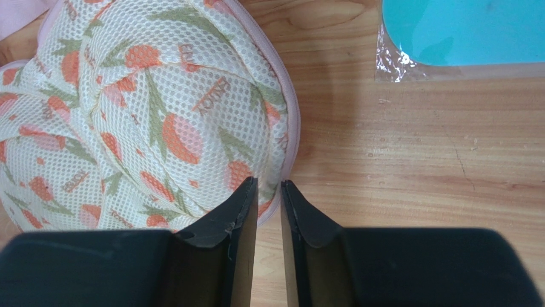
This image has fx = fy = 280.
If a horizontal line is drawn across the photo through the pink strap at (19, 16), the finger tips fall below it.
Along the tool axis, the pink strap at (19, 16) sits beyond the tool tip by 13.6 cm.
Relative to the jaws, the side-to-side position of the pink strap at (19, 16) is 19.5 cm left.
